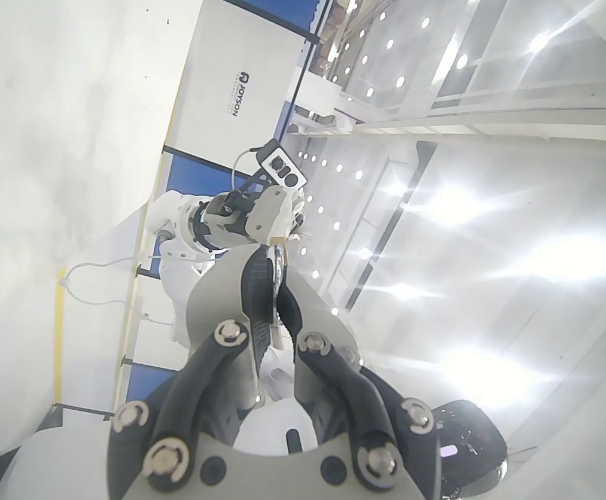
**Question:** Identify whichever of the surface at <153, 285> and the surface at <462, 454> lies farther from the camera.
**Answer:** The surface at <153, 285>

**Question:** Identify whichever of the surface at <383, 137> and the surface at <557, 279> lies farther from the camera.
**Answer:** The surface at <383, 137>

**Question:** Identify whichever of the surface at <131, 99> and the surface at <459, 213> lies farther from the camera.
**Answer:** The surface at <459, 213>

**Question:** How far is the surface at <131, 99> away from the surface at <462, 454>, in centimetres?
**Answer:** 85cm

